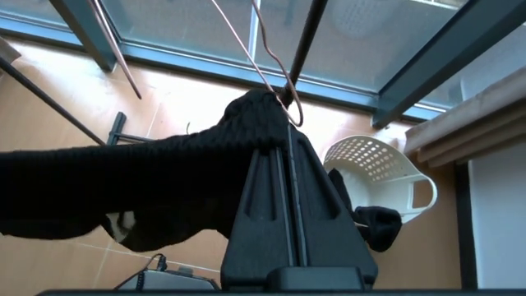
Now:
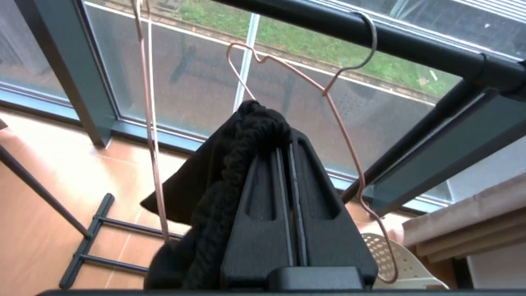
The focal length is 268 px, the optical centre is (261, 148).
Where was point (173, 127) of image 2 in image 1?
[175, 47]
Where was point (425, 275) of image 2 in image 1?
[414, 172]
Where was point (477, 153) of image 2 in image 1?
[477, 41]
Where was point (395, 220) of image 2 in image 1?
[399, 130]
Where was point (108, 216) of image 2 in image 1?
[122, 132]
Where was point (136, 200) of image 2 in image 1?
[146, 117]
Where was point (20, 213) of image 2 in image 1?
[49, 132]
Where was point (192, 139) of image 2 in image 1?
[195, 58]
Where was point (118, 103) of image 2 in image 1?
[117, 26]
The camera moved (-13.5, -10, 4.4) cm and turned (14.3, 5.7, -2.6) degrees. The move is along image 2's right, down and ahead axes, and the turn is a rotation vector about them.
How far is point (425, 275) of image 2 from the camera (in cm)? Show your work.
Match in image 1: (414, 172)
Lens distortion: small
With the camera's turn undone = (414, 172) rotated by (-14.3, -5.7, 2.6) degrees = (385, 246)
Disparity in x = 385 - 425 = -40 px
Pixels from centre = 385 - 261 = 124 px
Depth = (focal length * move right - pixels from centre * move ahead) / disparity = (268 * (-13.5) - 124 * 4.4) / (-40) = (-3618 - 545.6) / (-40) = -4163.6 / (-40) = 104.1 cm
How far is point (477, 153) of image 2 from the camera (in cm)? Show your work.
Match in image 1: (477, 41)
Lens distortion: small
With the camera's turn undone = (477, 41) rotated by (-14.3, -5.7, 2.6) degrees = (428, 125)
Disparity in x = 428 - 477 = -49 px
Pixels from centre = 428 - 261 = 167 px
Depth = (focal length * move right - pixels from centre * move ahead) / disparity = (268 * (-13.5) - 167 * 4.4) / (-49) = (-3618 - 734.8) / (-49) = -4352.8 / (-49) = 88.8 cm
